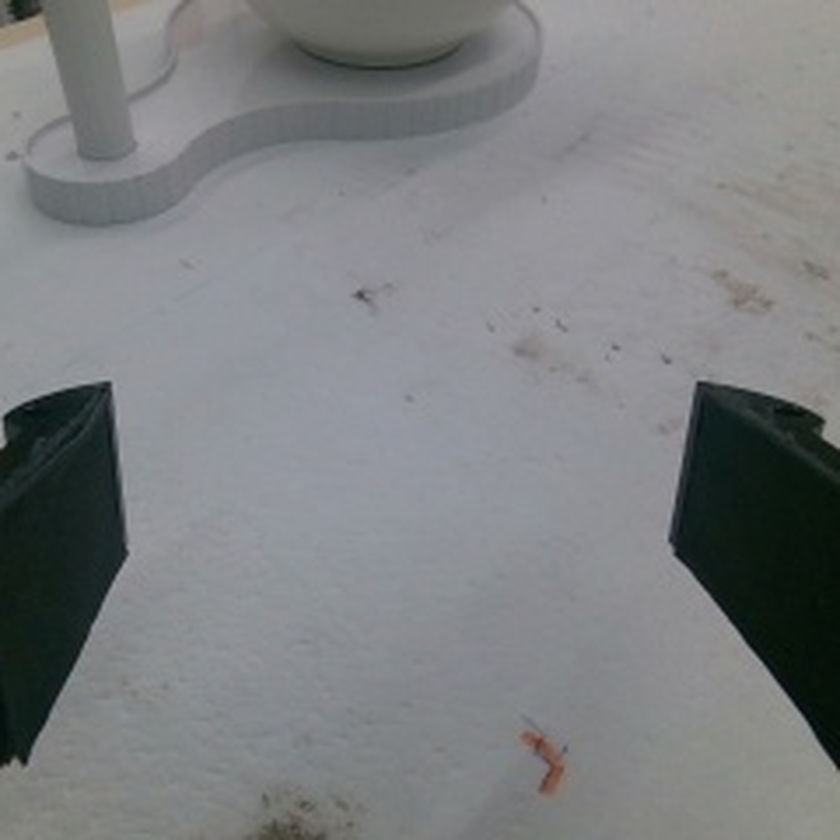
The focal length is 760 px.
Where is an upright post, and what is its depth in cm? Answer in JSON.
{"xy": [89, 78], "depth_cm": 24.2}
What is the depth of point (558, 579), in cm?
16.5
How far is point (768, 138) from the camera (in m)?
0.307
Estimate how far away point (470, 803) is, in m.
0.133
